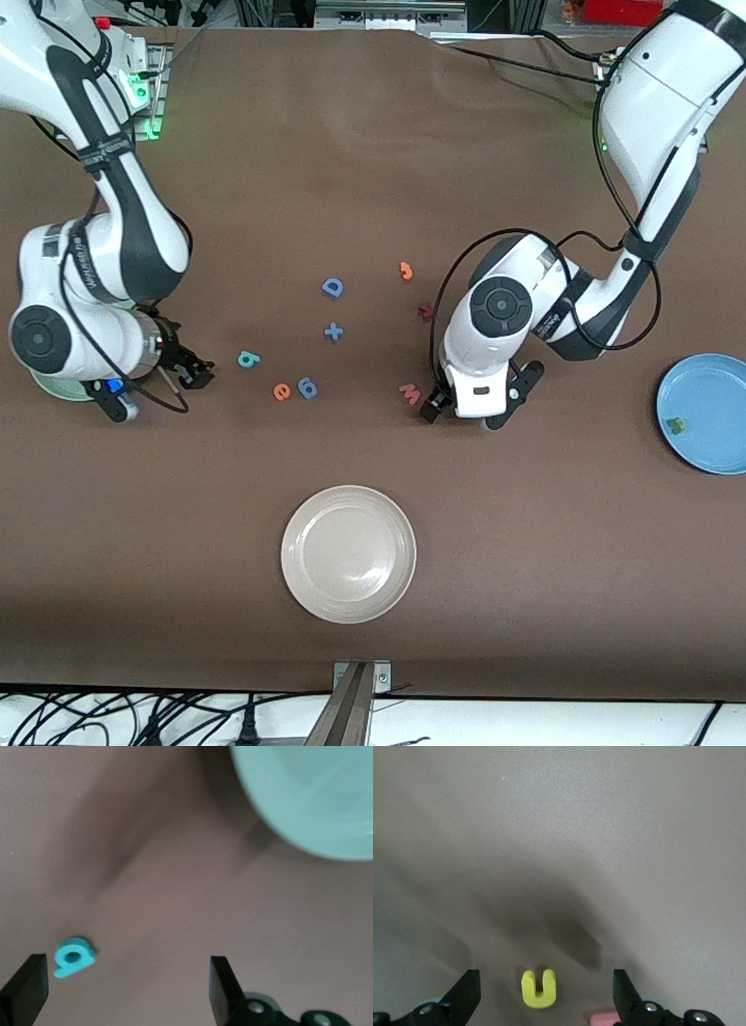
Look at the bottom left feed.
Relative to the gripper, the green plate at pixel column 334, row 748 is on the right.
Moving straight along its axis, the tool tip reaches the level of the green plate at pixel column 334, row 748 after 1.4 in.
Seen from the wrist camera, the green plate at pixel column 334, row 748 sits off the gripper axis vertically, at 4.5 in up.
